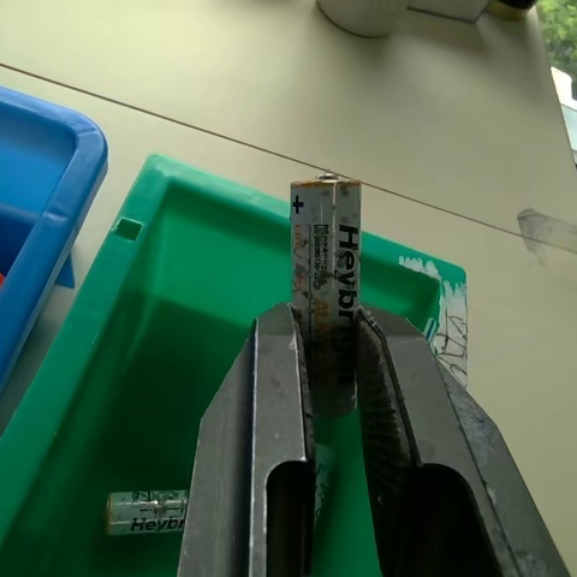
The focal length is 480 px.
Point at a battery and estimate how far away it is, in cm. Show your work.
Position in the image: (326, 203)
Edges: (326, 173), (326, 416)
Size in pixels = 416 - 173 = 243 px
Actual size ≈ 4.8 cm
Distance from the camera = focal length × actual size / size in pixels = 480 × 4.8 / 243 = 9.5 cm
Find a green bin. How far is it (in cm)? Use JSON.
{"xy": [173, 293], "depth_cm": 22.1}
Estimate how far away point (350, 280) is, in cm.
9.0
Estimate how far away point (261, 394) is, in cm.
6.6
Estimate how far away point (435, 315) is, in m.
0.177
